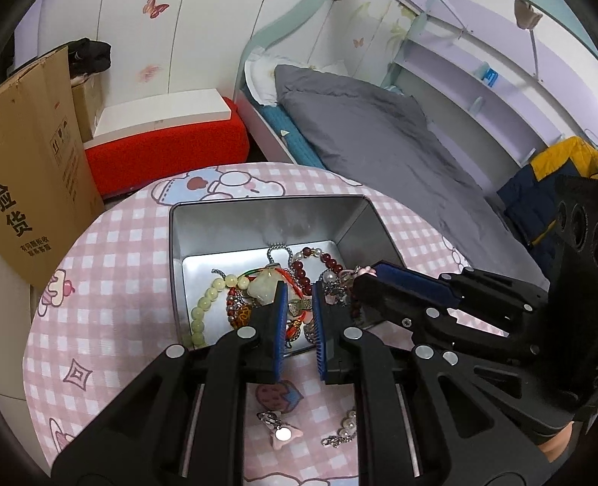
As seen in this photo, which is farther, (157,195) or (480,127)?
(480,127)

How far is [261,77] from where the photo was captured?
905 millimetres

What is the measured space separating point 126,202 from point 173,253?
0.131 meters

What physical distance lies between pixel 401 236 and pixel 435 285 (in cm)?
16.0

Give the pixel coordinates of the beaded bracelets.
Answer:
(317, 264)

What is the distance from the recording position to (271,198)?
0.471 feet

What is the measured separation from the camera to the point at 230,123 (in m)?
0.890

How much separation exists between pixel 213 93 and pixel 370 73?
111.8cm

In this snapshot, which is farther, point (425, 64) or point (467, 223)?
point (425, 64)

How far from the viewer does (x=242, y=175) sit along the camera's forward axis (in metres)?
0.232

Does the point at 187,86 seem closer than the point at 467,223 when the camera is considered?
No

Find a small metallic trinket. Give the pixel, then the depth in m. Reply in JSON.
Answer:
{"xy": [299, 306], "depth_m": 0.169}

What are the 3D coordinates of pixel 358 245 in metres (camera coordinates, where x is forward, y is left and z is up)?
(0.189, -0.049, -0.002)

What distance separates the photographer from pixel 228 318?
6.09 inches

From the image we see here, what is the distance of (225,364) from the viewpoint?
62 millimetres

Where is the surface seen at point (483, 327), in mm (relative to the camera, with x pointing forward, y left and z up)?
(225, -246, -117)

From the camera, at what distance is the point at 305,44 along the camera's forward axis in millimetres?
956

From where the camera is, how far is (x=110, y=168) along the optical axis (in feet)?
2.263

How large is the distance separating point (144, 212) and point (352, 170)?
634 mm
